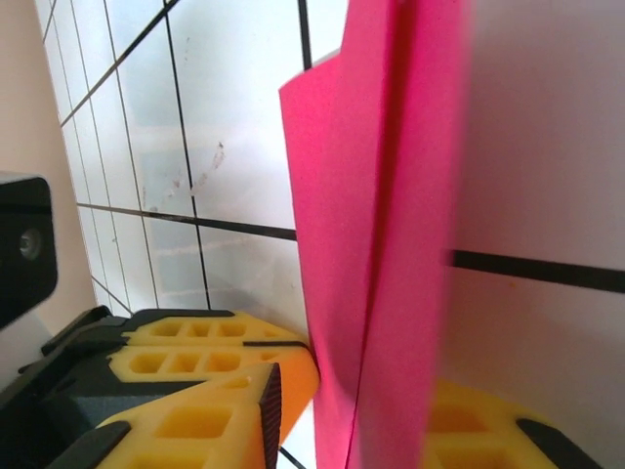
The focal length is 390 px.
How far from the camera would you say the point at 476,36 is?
7.3cm

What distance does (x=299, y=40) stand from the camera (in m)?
0.111

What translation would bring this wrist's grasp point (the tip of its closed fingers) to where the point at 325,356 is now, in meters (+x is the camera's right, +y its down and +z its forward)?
(0.002, 0.002, 0.026)

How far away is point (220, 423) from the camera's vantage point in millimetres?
72

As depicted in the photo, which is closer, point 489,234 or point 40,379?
point 489,234

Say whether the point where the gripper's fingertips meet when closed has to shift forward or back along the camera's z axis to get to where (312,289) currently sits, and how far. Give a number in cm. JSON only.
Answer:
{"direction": "forward", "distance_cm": 3.0}

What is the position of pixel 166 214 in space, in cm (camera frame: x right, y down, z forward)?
(-8.8, -1.5, 23.2)

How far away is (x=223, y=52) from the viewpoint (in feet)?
0.477

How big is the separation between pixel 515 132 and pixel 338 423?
0.309 feet

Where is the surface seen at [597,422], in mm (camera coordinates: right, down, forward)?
(52, 33, 69)

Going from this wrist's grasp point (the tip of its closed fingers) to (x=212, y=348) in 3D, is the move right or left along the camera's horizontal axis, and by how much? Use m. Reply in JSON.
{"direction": "left", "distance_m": 0.035}

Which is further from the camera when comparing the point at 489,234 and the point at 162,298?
the point at 162,298

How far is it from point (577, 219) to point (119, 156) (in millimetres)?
302

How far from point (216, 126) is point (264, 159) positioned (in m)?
0.038

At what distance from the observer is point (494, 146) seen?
0.244 ft

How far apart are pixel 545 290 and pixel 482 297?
1.3 centimetres

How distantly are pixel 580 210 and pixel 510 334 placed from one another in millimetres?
29

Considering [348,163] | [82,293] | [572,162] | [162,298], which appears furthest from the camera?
[82,293]

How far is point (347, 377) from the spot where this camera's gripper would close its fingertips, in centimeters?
1.6

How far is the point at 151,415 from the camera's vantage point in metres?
0.066

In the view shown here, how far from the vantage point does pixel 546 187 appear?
68 mm

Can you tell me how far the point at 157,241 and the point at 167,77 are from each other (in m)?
0.110

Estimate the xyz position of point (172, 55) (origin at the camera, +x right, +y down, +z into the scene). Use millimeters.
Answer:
(-66, -87, 182)

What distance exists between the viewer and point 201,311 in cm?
15.6

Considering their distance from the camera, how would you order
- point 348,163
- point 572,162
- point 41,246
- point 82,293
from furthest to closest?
point 82,293 → point 41,246 → point 348,163 → point 572,162

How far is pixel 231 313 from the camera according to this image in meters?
0.154

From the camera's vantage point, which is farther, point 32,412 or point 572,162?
point 32,412
